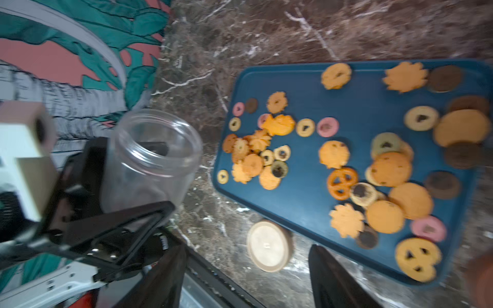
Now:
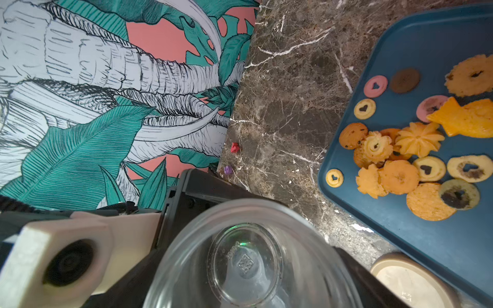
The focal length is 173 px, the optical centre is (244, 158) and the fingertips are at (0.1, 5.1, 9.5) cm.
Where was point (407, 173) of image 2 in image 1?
[256, 161]
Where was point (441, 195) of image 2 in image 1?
[272, 171]
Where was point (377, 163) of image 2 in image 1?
[242, 158]
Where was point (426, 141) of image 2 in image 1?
[262, 140]
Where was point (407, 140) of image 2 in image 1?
[253, 140]
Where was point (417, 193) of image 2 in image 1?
[263, 174]
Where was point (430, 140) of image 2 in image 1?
[264, 139]
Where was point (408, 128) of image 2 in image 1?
[254, 134]
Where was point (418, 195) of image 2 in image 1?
[264, 175]
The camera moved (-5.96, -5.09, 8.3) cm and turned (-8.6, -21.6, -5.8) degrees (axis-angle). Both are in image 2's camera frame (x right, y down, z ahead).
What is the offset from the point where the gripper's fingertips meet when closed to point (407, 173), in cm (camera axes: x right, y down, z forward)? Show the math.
In image 1: (256, 161)
Lens distortion: small
Without the rotation = (256, 161) rotated by (8.6, 21.6, 5.8) degrees = (328, 138)
Shift in x = 328 - 407 = -79 px
Pixels from centre = 328 - 244 = 84 px
Depth = (focal length · move right - pixels from centre · move ahead) / shift = (173 · (-5.96) - 84 · 8.3) / (-79) = (-1031.08 - 697.2) / (-79) = -1728.28 / (-79) = 21.9 cm
Right of the camera ≈ 20.8 cm
Down from the camera ≈ 1.7 cm
Offset = (right, down, depth) - fingertips = (20.8, 1.7, 21.9) - (0.1, 5.1, 9.5) = (20.7, -3.4, 12.4) cm
Between the fingers? no
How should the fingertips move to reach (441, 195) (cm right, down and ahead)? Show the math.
In image 1: (272, 171)
Lens distortion: small
Without the rotation = (272, 171) rotated by (8.6, 21.6, 5.8) degrees = (347, 152)
Shift in x = 347 - 441 = -94 px
Pixels from centre = 347 - 244 = 103 px
Depth = (focal length · move right - pixels from centre · move ahead) / shift = (173 · (-5.96) - 103 · 8.3) / (-94) = (-1031.08 - 854.9) / (-94) = -1885.98 / (-94) = 20.1 cm
Right of the camera ≈ 23.0 cm
Down from the camera ≈ 4.0 cm
Offset = (right, down, depth) - fingertips = (23.0, 4.0, 20.1) - (0.1, 5.1, 9.5) = (22.9, -1.1, 10.6) cm
Between the fingers? no
